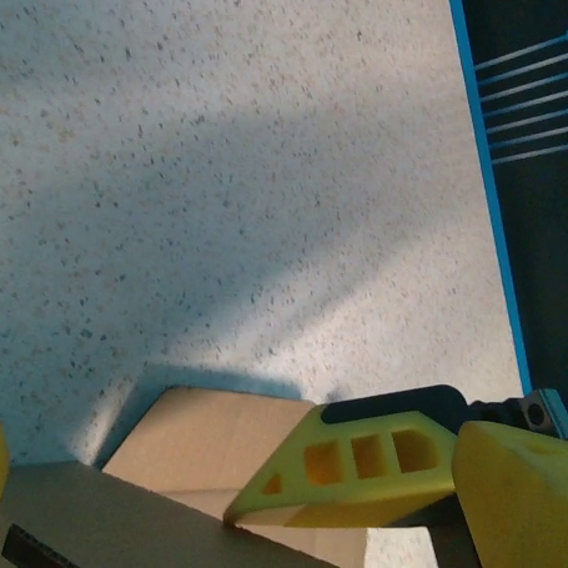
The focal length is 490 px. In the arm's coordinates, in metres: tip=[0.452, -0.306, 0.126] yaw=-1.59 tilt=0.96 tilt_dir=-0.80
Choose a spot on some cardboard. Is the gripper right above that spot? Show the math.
Cardboard: pixel (200, 443)
Spot straight below the gripper: (9, 396)
Error right in the image: about 0.090 m
Error up in the image: about -0.028 m
Image right, in the arm's axes = (cos(yaw), sin(yaw)) = (cos(-1.59), sin(-1.59)) = (-0.019, -1.000)
Image up, in the arm's axes = (-sin(yaw), cos(yaw)) = (1.000, -0.019)
Move = error right * image right + error up * image up = 0.090 * (-0.019, -1.000) + (-0.028) * (1.000, -0.019) = (-0.030, -0.089) m
Target = tip + move = (0.452, -0.306) + (-0.030, -0.089) = (0.422, -0.395) m
Distance to move = sqrt((-0.030)^2 + (-0.089)^2) = 0.094 m
Lined up (within 0.02 m)? 0.094 >= 0.02, so no
